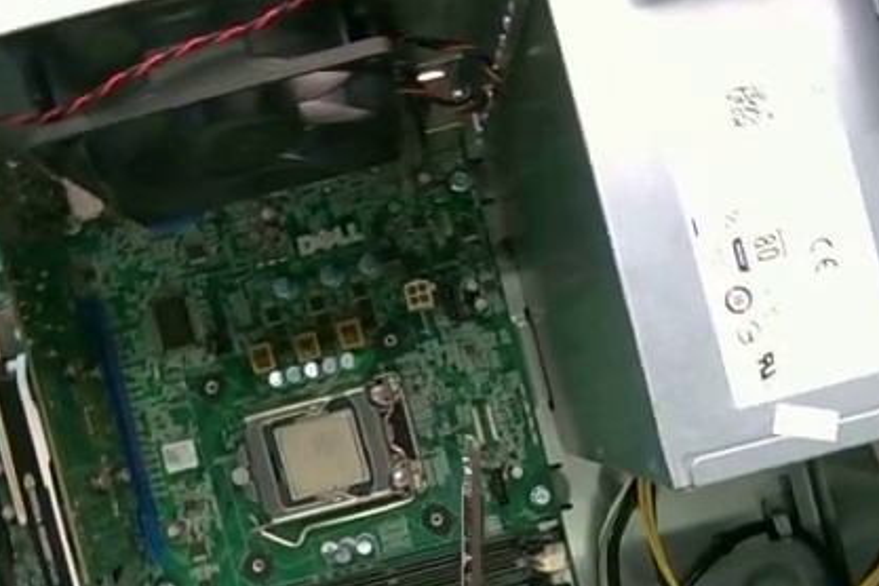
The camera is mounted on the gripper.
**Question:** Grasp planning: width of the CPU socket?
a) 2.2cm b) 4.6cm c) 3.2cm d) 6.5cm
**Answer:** b) 4.6cm

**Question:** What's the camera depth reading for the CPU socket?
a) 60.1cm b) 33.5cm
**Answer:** b) 33.5cm

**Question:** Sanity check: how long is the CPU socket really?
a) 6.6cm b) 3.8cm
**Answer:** a) 6.6cm

